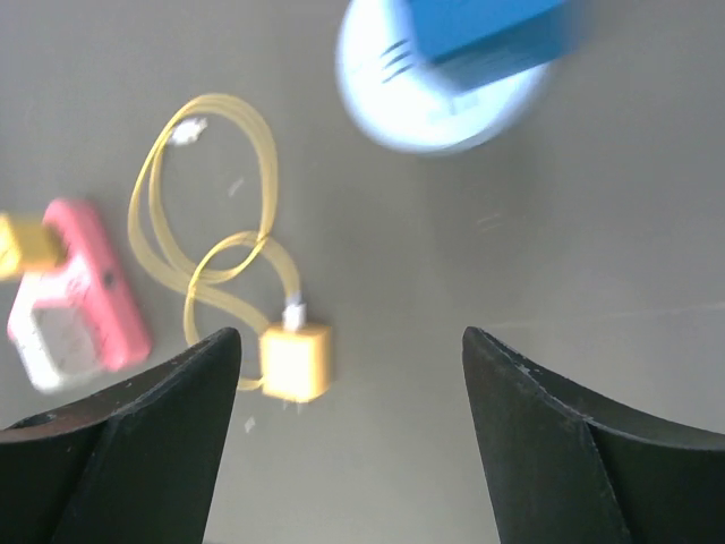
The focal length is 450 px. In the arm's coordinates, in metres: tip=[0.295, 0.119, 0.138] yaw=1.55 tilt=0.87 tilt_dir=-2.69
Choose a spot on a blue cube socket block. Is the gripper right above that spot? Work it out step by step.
Blue cube socket block: at (479, 42)
Where the gripper would land: (455, 287)
Offset right in the picture ≈ 0.030 m
Offset up in the picture ≈ 0.102 m
Picture right, in the arm's axes = (cos(yaw), sin(yaw)) = (cos(1.55), sin(1.55)) = (0.021, 1.000)
Picture up, in the arm's axes = (-sin(yaw), cos(yaw)) = (-1.000, 0.021)
Move = offset right * picture right + offset up * picture up = 0.030 * (0.021, 1.000) + 0.102 * (-1.000, 0.021) = (-0.101, 0.032) m
Target = tip + move = (0.295, 0.119) + (-0.101, 0.032) = (0.194, 0.151) m
Distance to move = sqrt((-0.101)^2 + 0.032^2) = 0.106 m
Lined up (within 0.02 m)? 0.106 >= 0.02, so no
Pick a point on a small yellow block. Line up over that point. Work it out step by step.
Small yellow block: at (296, 356)
Where the gripper would land: (455, 287)
Offset right in the picture ≈ -0.096 m
Offset up in the picture ≈ -0.051 m
Picture right, in the arm's axes = (cos(yaw), sin(yaw)) = (cos(1.55), sin(1.55)) = (0.021, 1.000)
Picture up, in the arm's axes = (-sin(yaw), cos(yaw)) = (-1.000, 0.021)
Move = offset right * picture right + offset up * picture up = -0.096 * (0.021, 1.000) + (-0.051) * (-1.000, 0.021) = (0.049, -0.097) m
Target = tip + move = (0.295, 0.119) + (0.049, -0.097) = (0.344, 0.022) m
Distance to move = sqrt(0.049^2 + (-0.097)^2) = 0.109 m
Lined up already (within 0.02 m)? 0.109 >= 0.02, so no
